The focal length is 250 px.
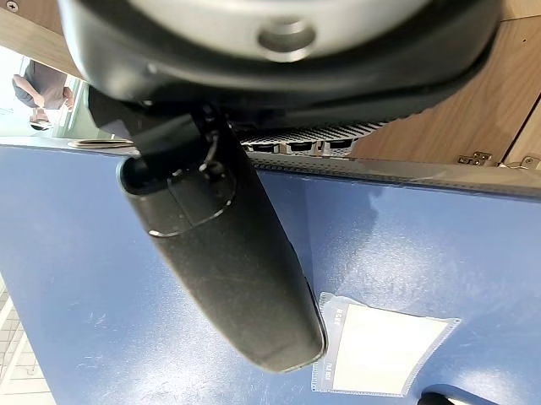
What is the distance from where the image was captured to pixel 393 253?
112mm

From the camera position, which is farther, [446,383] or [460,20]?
[446,383]

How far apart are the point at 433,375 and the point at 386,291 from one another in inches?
2.93

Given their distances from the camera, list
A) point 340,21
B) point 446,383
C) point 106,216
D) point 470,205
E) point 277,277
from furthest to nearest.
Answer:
point 446,383 → point 106,216 → point 470,205 → point 277,277 → point 340,21

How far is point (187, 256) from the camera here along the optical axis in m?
0.058

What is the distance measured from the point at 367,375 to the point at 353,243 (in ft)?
0.331

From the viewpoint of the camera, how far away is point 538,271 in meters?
0.106

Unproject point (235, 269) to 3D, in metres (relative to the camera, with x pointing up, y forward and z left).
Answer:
(-0.014, 0.061, 0.008)

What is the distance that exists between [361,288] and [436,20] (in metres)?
0.112

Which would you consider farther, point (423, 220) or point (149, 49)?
point (423, 220)

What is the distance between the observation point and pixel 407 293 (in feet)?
0.403

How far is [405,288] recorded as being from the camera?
122 mm

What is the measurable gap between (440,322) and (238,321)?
0.380 ft

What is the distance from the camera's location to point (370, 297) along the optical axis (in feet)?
0.418

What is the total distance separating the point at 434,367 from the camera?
147 millimetres

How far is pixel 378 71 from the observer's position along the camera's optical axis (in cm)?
4.6

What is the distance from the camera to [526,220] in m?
0.087

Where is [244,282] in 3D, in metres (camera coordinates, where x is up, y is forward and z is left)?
(-0.018, 0.063, 0.006)

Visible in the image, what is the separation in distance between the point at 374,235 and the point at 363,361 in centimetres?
9.2

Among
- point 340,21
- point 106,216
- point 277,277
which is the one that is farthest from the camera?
point 106,216

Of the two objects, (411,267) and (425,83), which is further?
(411,267)

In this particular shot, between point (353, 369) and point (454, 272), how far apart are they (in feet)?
0.290

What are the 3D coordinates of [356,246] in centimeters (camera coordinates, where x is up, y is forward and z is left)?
(-1.6, 11.5, -3.9)
